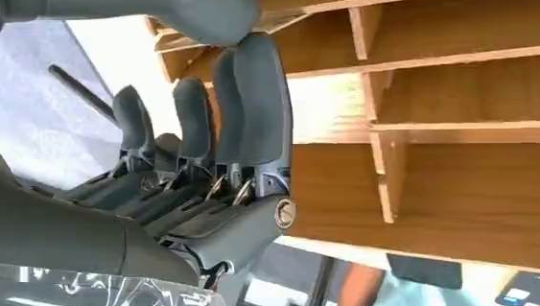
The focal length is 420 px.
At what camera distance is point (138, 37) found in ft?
1.13

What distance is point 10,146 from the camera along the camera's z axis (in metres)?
3.34

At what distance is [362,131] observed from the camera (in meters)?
0.24

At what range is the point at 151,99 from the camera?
0.42 metres

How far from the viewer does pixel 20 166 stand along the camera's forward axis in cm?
370.0

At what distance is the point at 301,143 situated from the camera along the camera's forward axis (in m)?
0.27
